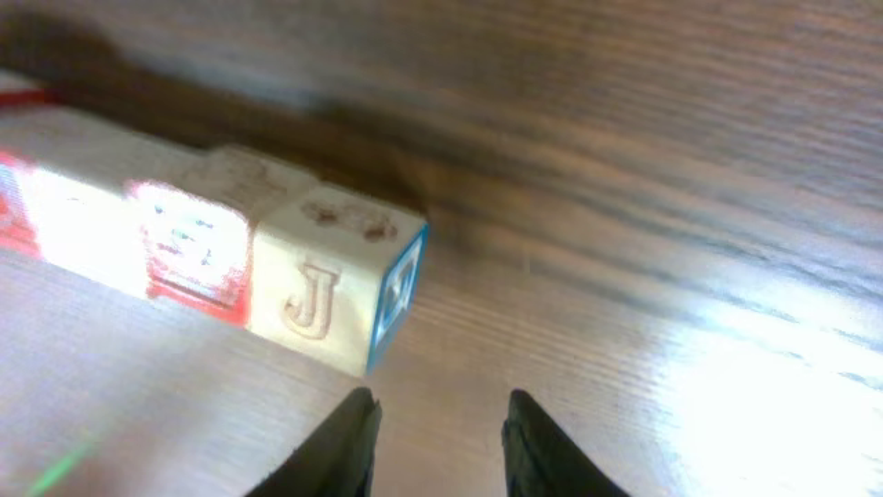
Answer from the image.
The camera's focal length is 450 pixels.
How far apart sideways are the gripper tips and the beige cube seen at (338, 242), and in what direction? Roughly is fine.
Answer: Left 2 centimetres
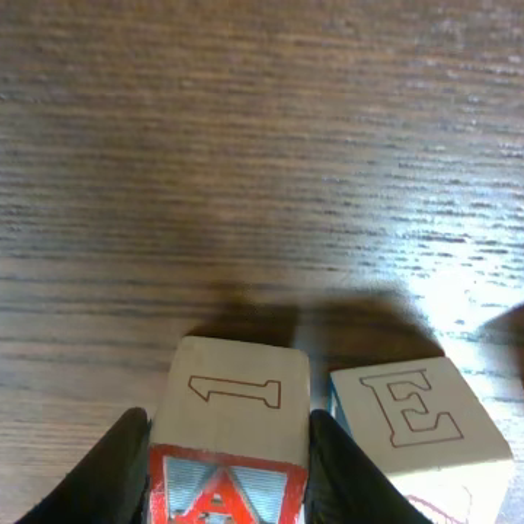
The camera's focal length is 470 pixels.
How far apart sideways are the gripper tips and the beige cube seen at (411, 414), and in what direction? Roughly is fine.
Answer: Right 4 centimetres
